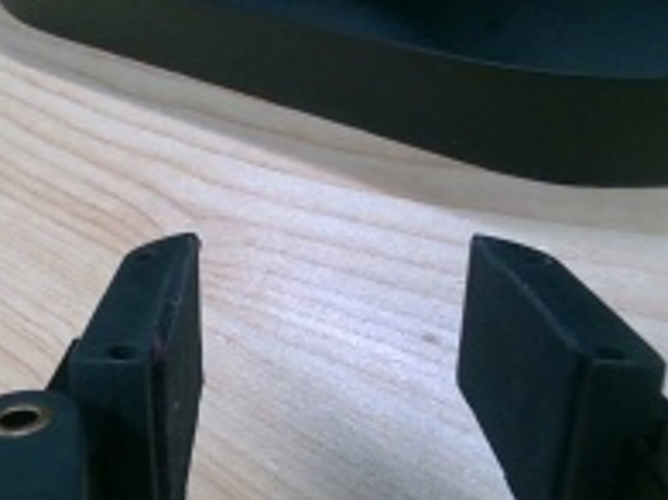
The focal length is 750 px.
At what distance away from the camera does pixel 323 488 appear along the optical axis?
0.132 m

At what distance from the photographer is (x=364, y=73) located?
16.4 centimetres

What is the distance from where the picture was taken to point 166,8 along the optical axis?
183 millimetres

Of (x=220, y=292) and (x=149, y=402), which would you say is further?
(x=220, y=292)

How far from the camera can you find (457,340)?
145 mm

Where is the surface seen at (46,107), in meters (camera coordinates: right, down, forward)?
(-0.082, -0.040, 0.207)

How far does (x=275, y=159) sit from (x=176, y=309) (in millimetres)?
102

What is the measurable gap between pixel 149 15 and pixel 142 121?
0.027 m

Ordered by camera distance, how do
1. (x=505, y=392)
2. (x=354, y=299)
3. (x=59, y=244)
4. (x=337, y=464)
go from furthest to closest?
(x=59, y=244) → (x=354, y=299) → (x=337, y=464) → (x=505, y=392)

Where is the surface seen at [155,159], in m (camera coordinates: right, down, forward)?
(-0.046, -0.023, 0.187)

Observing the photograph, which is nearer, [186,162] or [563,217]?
[563,217]

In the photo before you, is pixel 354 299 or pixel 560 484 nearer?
pixel 560 484

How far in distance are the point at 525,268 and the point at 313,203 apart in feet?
0.276

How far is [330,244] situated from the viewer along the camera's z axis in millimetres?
163

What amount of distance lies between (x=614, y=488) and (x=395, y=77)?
0.339ft

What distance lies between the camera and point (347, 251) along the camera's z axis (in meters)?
0.162

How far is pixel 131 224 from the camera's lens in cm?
17.5

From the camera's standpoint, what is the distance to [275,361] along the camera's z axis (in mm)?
148

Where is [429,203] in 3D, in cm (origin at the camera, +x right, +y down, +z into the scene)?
(2.1, -1.0, 16.6)

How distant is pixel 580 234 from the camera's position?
0.509 feet

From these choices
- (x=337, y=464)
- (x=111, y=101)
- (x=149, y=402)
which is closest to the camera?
(x=149, y=402)

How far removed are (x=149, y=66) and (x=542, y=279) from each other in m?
0.153
